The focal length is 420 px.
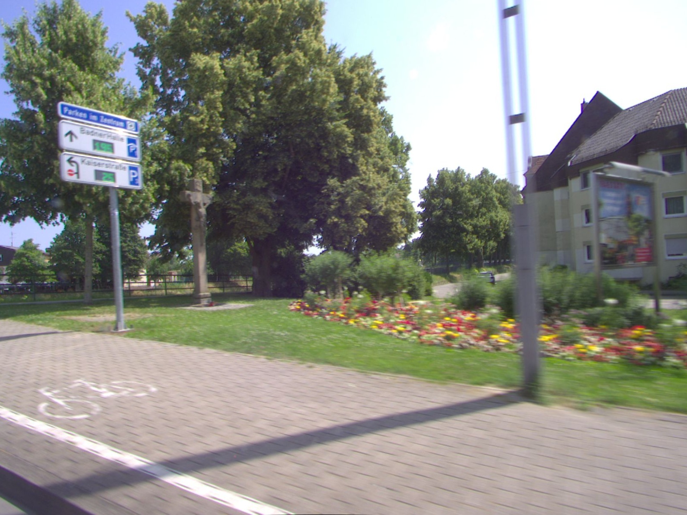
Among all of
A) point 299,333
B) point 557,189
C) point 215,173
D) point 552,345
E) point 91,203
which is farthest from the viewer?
point 557,189

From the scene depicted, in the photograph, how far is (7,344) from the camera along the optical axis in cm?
653

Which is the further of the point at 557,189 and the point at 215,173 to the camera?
the point at 557,189

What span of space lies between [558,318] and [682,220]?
1113 inches

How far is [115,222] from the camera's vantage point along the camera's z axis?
504 inches

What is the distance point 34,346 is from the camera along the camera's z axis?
6.43 m

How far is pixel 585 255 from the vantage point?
111 ft

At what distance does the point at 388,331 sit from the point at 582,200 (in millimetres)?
32187

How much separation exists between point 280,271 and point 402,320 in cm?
1453

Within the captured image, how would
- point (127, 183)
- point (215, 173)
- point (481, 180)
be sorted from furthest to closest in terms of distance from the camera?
point (481, 180)
point (215, 173)
point (127, 183)

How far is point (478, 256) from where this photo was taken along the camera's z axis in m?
74.8

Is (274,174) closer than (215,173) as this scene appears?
No

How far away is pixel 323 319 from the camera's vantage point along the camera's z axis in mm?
9371

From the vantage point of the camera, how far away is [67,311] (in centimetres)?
1052

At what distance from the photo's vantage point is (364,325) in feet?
27.7

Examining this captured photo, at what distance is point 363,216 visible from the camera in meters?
21.5

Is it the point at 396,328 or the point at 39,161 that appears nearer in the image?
the point at 396,328

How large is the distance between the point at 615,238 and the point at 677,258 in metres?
25.6

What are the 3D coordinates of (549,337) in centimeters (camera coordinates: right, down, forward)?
(295, 111, 624)

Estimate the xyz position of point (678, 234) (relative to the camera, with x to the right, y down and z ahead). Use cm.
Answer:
(2195, -141, 2921)

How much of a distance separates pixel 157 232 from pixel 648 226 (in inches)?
836

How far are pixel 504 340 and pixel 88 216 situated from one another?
11.7 metres

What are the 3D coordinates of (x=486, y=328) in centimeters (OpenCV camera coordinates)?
(225, 108, 681)
